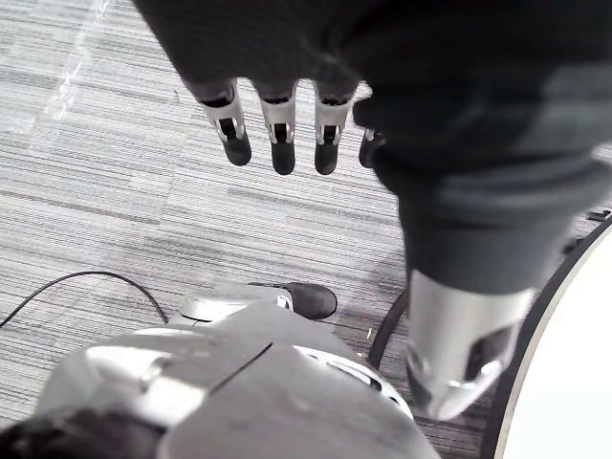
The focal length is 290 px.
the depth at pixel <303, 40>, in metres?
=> Around 0.072 metres.
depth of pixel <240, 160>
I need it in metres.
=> It's about 0.183 metres away.
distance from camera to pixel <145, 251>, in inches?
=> It's 21.9 inches away.
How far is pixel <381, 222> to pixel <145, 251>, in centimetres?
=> I get 46.3 centimetres.
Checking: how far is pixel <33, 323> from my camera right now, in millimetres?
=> Maybe 532 millimetres.
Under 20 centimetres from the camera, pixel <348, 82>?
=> Yes
